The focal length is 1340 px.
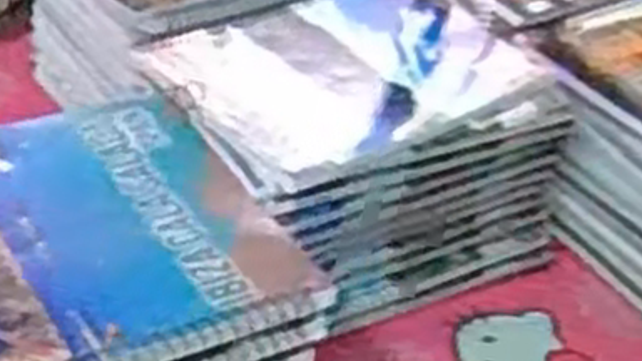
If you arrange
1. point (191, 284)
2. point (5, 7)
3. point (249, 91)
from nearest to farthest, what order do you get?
1. point (191, 284)
2. point (249, 91)
3. point (5, 7)

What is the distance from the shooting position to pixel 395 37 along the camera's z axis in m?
0.796

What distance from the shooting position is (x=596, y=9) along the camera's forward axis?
844mm

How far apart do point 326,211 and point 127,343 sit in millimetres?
255

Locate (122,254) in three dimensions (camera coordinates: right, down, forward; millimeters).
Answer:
(-74, 28, 499)

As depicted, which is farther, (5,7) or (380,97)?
(5,7)

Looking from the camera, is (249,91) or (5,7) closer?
(249,91)

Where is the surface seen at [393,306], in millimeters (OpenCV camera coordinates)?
(41, 72, 767)

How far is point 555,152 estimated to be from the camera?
0.795 m

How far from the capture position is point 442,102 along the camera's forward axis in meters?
0.745

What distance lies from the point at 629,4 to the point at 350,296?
0.271m

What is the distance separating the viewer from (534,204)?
2.652 ft

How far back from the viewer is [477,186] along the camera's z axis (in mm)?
769

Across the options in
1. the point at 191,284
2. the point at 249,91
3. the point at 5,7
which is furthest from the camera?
the point at 5,7

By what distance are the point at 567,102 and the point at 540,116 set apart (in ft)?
0.055

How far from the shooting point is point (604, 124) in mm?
766

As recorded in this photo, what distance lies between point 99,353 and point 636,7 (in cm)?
50.5

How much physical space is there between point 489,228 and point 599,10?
162 millimetres

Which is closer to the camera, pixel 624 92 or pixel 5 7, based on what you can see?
pixel 624 92

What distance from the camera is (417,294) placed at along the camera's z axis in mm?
776

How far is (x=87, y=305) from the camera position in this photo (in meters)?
0.476

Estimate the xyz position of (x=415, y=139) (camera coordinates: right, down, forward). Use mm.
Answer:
(50, -22, 717)

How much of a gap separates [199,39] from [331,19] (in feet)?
0.285
